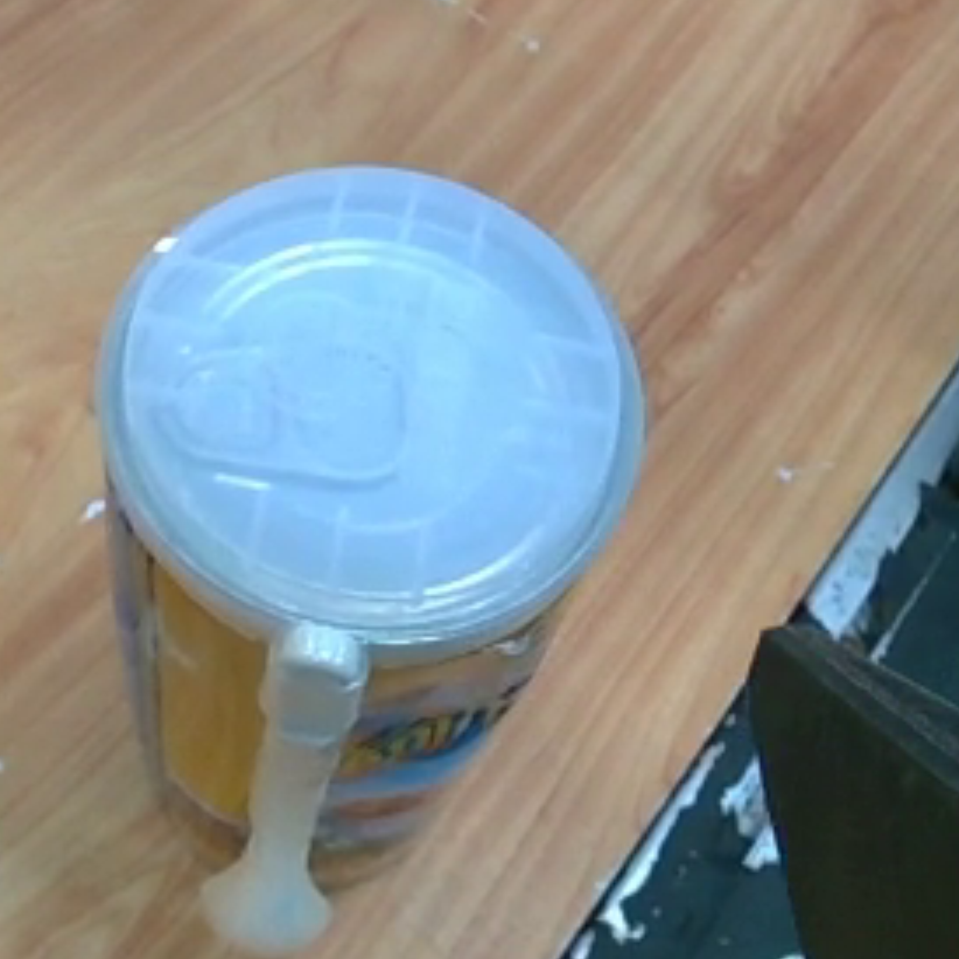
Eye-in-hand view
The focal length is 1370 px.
Q1. Does the white lid near (365, 383) measure less than 14 cm from side to side?
A1. yes

